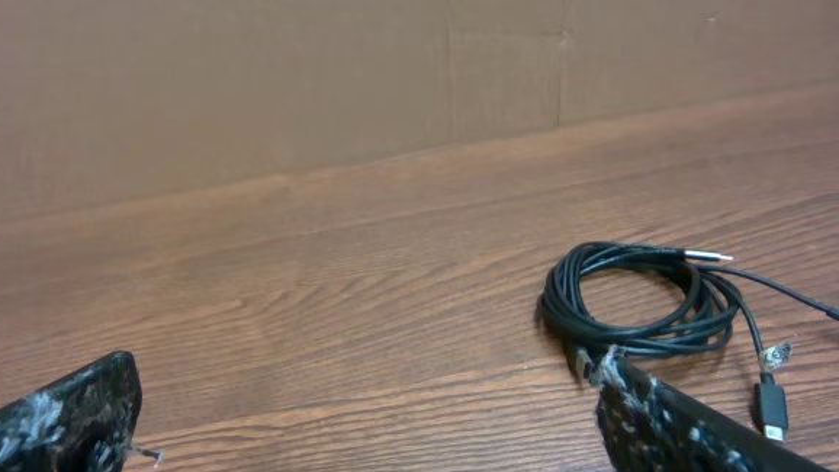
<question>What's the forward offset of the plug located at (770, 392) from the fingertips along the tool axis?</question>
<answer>Approximately 11.3 cm.</answer>
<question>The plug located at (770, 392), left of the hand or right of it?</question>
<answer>right</answer>
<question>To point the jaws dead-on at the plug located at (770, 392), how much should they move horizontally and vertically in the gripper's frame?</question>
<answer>21.3 cm right and 12.4 cm down.</answer>
